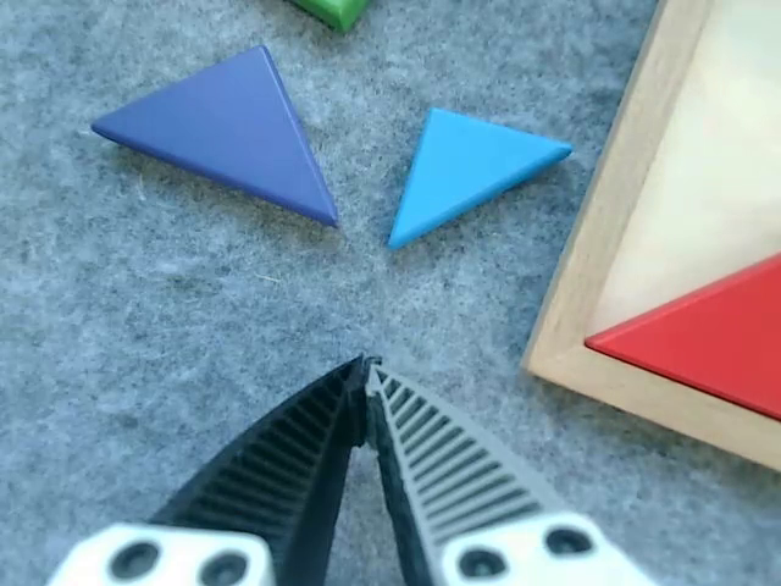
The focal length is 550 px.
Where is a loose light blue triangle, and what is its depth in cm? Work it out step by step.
Pixel: (470, 164)
Opposite edges: (434, 109), (483, 202)
Apparent size = √((483 − 434)² + (202 − 109)²) = 105 px
Physical size ≈ 2.4 cm
Distance = focal length × physical size / apparent size = 550 × 2.4 / 105 = 12.6 cm
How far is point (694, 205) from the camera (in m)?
0.128
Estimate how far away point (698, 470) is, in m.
0.126
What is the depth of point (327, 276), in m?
0.135
